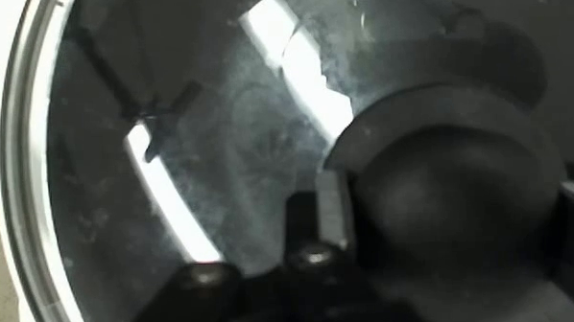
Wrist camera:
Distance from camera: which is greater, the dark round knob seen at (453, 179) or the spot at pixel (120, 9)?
Probably the spot at pixel (120, 9).

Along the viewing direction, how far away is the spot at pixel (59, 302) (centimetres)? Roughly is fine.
Somewhere near 22 cm.

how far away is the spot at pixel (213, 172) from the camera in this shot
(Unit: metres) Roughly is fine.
Roughly 0.22 m from the viewpoint.

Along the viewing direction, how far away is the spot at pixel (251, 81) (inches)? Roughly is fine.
Somewhere near 8 in.

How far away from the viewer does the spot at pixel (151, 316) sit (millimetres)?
109 mm or so.

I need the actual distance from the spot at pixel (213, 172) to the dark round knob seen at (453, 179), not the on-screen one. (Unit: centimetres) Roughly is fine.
It comes to 9 cm.

